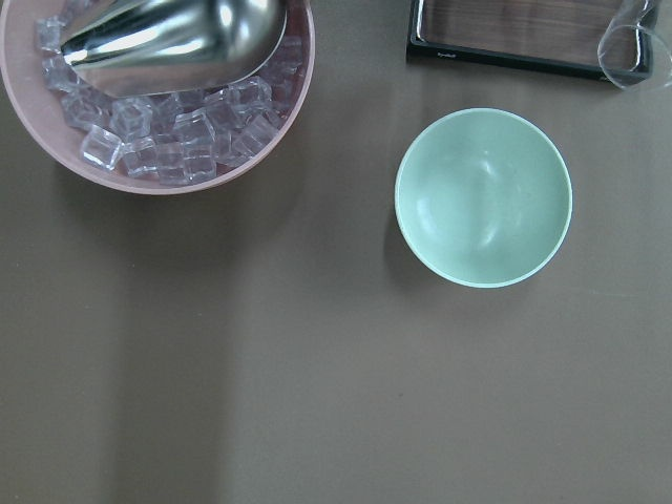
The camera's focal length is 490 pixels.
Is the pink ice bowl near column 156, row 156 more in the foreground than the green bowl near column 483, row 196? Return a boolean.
True
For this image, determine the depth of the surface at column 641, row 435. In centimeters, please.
The surface at column 641, row 435 sits about 41.5 centimeters away.
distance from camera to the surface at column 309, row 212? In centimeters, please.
Maybe 40.6 centimeters.
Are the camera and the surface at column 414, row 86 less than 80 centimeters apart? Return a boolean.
True
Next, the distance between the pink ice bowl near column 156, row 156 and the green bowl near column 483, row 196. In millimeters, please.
Just about 261 millimeters.
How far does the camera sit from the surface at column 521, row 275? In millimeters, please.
Around 361 millimeters.
